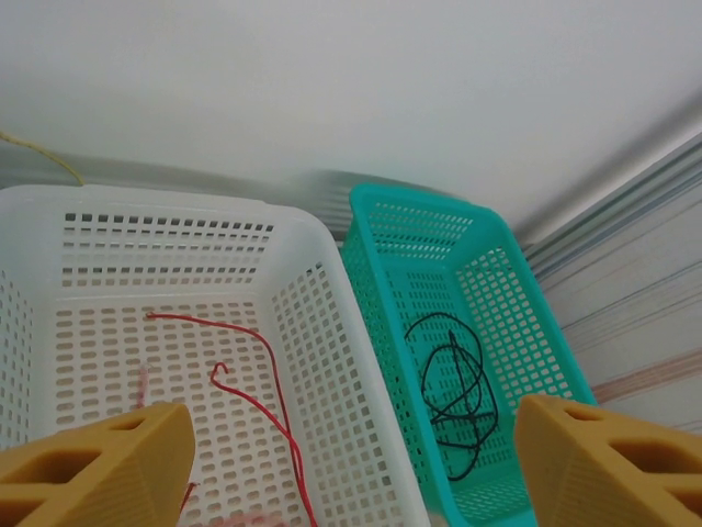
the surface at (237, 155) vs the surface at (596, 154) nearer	The surface at (237, 155)
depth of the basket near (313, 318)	393 mm
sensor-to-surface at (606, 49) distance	453 mm
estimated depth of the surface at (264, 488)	350 mm
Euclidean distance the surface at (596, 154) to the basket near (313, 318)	537 mm
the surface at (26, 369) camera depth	292 mm
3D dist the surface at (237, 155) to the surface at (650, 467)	428 mm
